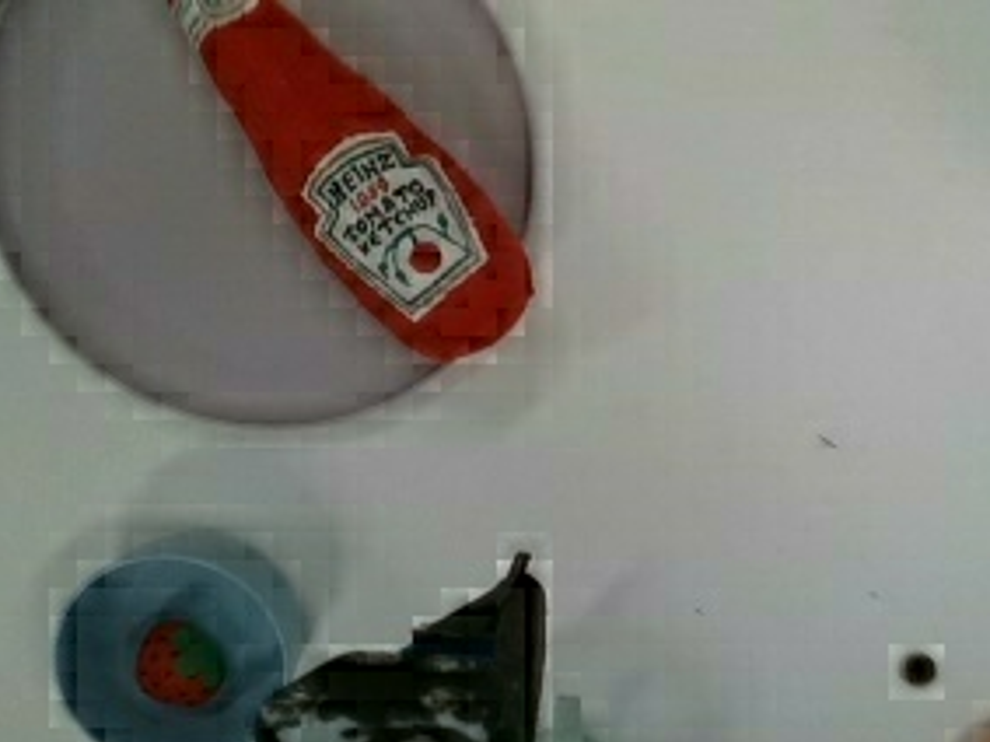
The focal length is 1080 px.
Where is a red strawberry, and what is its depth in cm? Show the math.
Location: (183, 670)
Opposite edges: (143, 652), (222, 678)
Span in pixels = √((222 - 143)² + (678 - 652)²) = 83 px
Real span ≈ 4.0 cm
Distance from the camera = focal length · real span / span in pixels = 1080 · 4.0 / 83 = 52.0 cm
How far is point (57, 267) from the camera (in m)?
0.504
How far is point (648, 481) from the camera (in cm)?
50.6
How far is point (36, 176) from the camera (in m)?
0.499
